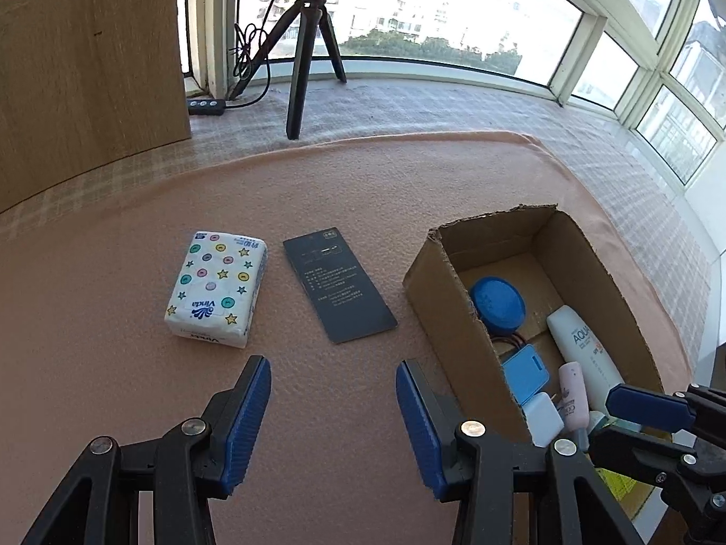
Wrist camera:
Q1. If a tape measure were stretched from the white tissue pack to the white tube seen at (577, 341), which way would it unroll in the image, left or right?
a: right
b: left
A1. a

Q2. If the photo were cut vertically halfway between the white tissue pack and the white tube, would the white tube be on the left or right piece?
a: left
b: right
A2. b

Q3. Where would you grab the cardboard box seen at (536, 248), its right or left side, to pull it out toward the nearest side edge of the image?
a: right
b: left
A3. a

